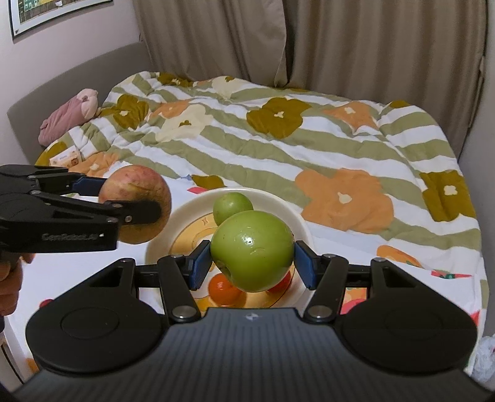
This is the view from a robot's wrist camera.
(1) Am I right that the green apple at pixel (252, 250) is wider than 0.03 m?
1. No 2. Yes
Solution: 2.
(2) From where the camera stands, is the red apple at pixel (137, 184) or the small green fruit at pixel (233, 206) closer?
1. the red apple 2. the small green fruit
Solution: 1.
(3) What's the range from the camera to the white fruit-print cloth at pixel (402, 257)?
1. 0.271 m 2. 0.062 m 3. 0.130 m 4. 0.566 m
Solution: 1.
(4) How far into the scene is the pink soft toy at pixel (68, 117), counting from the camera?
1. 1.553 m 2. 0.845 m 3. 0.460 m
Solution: 2.
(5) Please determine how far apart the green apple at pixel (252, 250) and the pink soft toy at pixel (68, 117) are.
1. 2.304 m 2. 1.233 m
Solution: 2.
